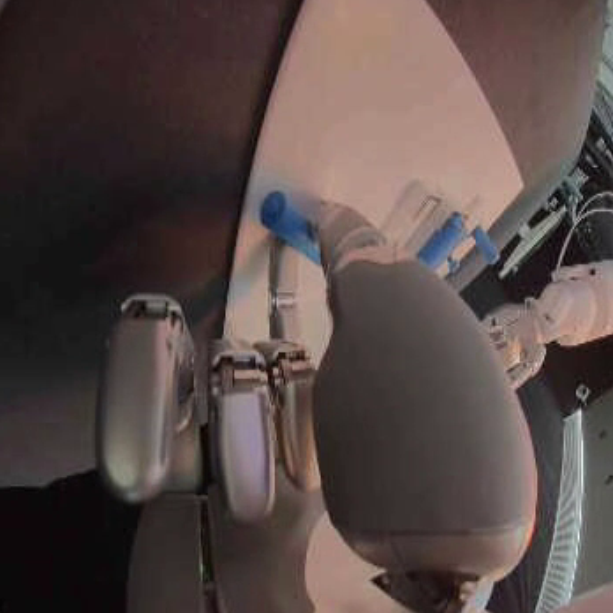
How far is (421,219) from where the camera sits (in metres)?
0.16

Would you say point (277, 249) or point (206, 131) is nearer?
point (206, 131)

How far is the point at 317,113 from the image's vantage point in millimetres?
87

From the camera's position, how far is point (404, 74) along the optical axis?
85 mm

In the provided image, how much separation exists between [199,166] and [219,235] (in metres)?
0.03

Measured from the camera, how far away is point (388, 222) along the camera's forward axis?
168mm

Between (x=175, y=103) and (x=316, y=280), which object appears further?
(x=316, y=280)

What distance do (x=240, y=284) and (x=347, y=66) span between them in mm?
111

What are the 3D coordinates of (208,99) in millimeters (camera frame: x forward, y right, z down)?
(70, -37, -60)

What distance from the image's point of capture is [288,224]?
11.4 centimetres

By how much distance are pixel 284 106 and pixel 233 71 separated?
23mm

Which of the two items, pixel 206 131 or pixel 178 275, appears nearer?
pixel 206 131

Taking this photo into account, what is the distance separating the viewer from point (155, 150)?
0.238 feet

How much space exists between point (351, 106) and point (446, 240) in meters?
0.12

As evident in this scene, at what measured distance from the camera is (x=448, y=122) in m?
0.12

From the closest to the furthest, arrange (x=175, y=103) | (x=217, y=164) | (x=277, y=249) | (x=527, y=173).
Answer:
1. (x=175, y=103)
2. (x=217, y=164)
3. (x=277, y=249)
4. (x=527, y=173)

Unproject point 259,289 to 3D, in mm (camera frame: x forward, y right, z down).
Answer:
(157, -31, -9)

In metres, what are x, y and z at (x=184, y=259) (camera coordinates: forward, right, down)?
(0.114, -0.065, -0.020)

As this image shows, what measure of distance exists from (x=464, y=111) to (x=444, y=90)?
30 millimetres

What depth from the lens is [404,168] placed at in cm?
13.3

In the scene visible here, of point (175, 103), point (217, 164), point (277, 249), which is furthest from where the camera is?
point (277, 249)

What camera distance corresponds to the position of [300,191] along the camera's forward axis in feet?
0.37
